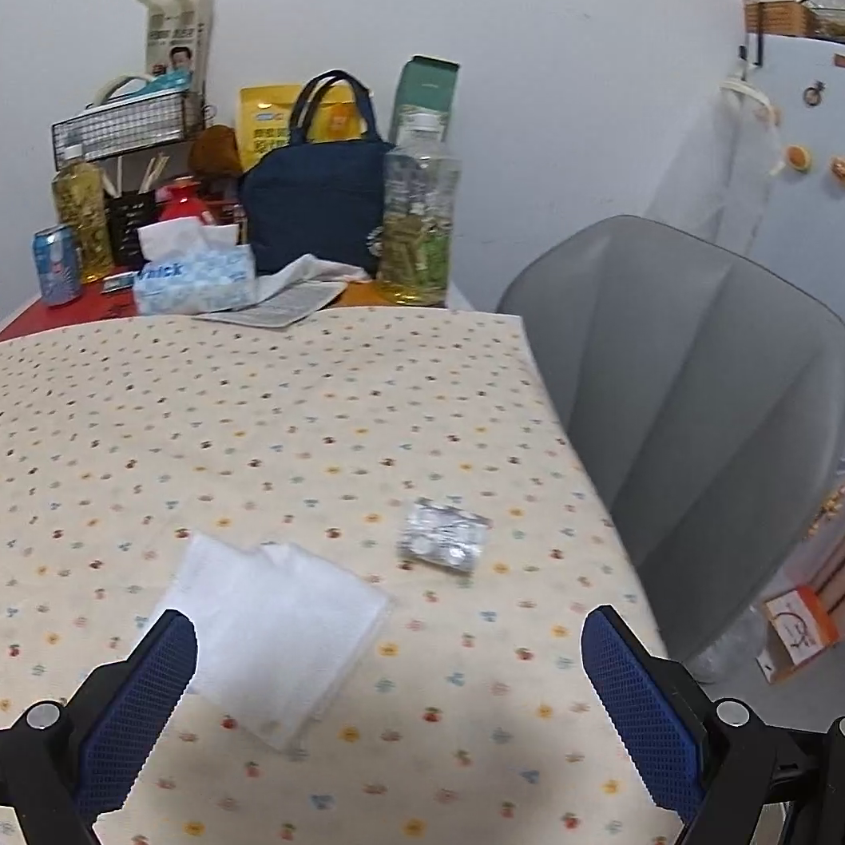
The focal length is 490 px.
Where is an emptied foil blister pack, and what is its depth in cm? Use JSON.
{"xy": [440, 534], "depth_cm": 25.5}
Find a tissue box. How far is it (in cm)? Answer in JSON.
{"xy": [196, 272], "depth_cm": 48.6}
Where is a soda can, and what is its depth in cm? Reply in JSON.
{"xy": [57, 264], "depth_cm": 52.4}
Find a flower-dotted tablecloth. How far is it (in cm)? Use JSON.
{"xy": [306, 411], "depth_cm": 37.3}
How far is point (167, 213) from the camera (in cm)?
53.2
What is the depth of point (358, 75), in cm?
68.2
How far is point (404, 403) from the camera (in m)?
0.393
